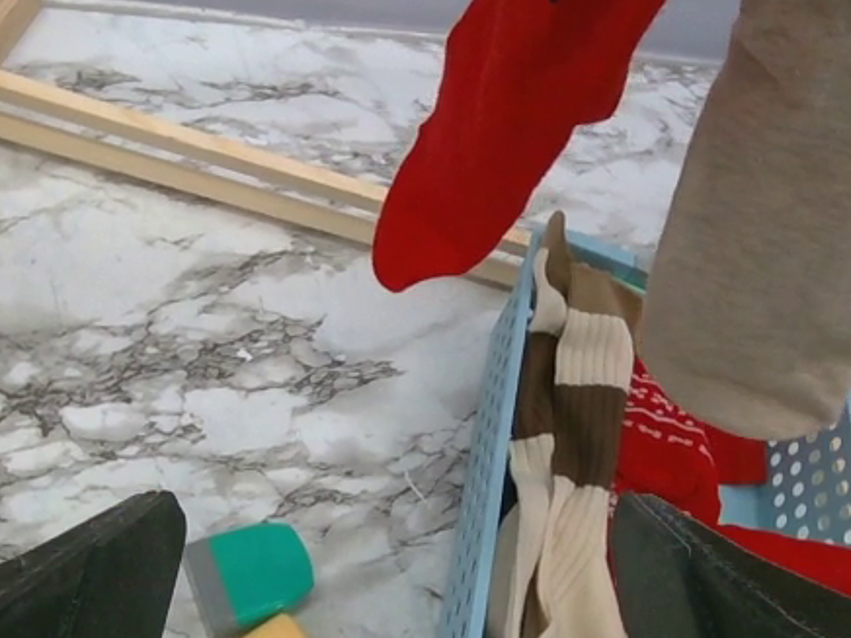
Which way to the basket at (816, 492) from the tool tip, left or right? -> Hmm, right.
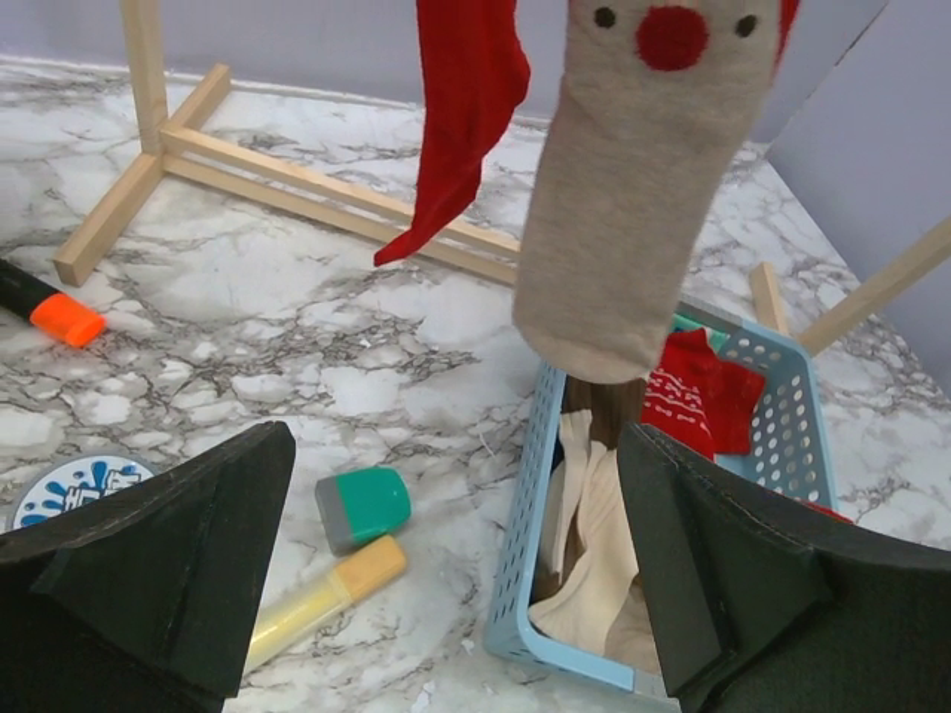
Which way to the basket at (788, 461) from the tool tip, left or right? -> Hmm, right.
